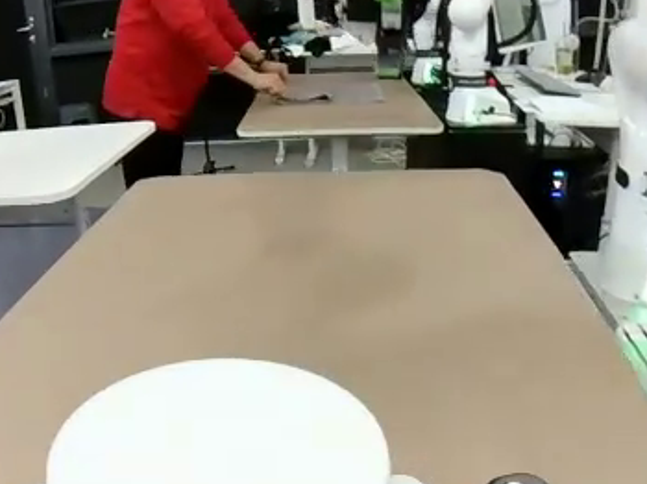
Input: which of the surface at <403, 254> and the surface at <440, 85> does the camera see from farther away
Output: The surface at <440, 85>.
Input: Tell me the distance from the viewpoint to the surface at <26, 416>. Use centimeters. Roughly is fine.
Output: Approx. 46 centimetres.
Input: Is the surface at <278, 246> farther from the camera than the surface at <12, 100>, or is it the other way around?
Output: The surface at <12, 100>.
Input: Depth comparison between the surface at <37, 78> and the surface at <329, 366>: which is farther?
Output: The surface at <37, 78>.
